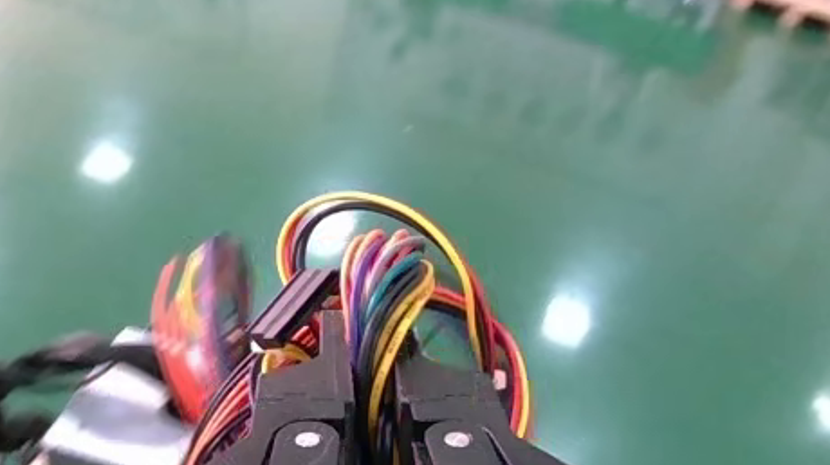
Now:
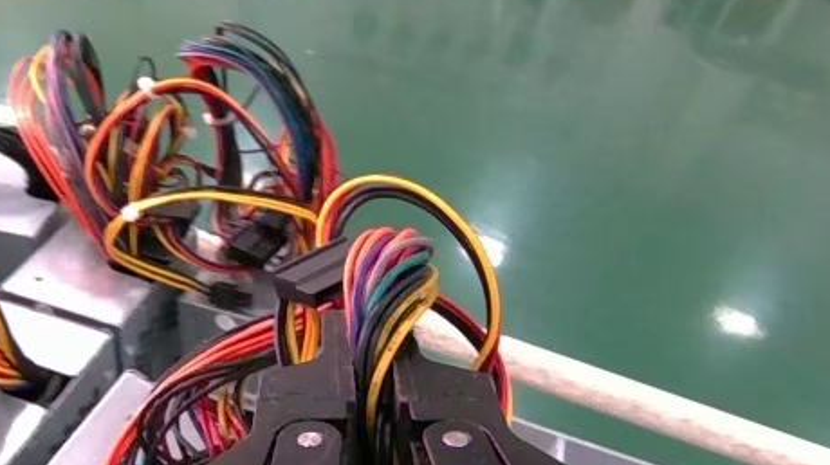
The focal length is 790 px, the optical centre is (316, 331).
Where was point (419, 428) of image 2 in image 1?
on the gripper
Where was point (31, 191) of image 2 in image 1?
[166, 411]
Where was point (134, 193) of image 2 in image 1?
hidden
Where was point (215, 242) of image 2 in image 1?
out of view
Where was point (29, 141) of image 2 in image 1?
[173, 380]
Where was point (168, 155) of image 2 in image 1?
hidden
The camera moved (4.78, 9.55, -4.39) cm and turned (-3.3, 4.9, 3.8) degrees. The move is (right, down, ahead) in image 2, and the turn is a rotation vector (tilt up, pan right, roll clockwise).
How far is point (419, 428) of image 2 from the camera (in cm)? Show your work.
Match in image 1: it moves with the camera, so can't triangulate
Depth by eye: about 12.2 cm
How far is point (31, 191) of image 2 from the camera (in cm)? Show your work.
Match in image 1: (166, 411)
Lens distortion: small
Without the rotation = (166, 411) rotated by (3.3, -4.9, -3.8) degrees = (100, 379)
Parallax in y = 379 - 191 = 188 px
Pixels from centre = 379 - 331 = 48 px
Depth = (focal length * move down - pixels from centre * move ahead) / parallax = (790 * 9.55 - 48 * (-4.39)) / 188 = (7544.5 - (-210.72)) / 188 = 7755.22 / 188 = 41.3 cm
